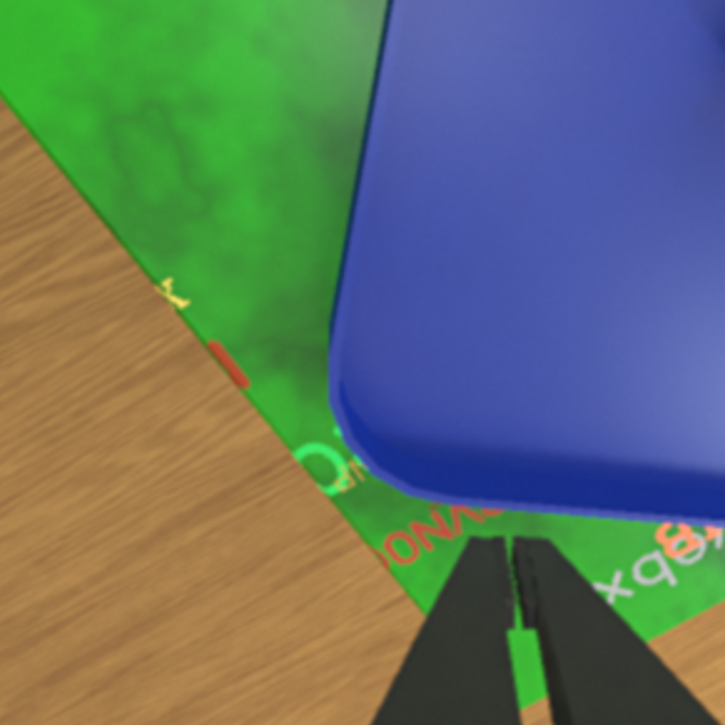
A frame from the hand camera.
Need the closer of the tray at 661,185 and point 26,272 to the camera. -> The tray at 661,185.
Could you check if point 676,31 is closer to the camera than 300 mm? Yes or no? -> Yes.
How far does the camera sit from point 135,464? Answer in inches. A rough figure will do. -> 38 in.
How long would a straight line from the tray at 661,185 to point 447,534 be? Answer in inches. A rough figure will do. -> 5 in.
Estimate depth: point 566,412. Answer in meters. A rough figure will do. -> 0.20 m.
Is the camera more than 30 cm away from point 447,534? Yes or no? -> No.
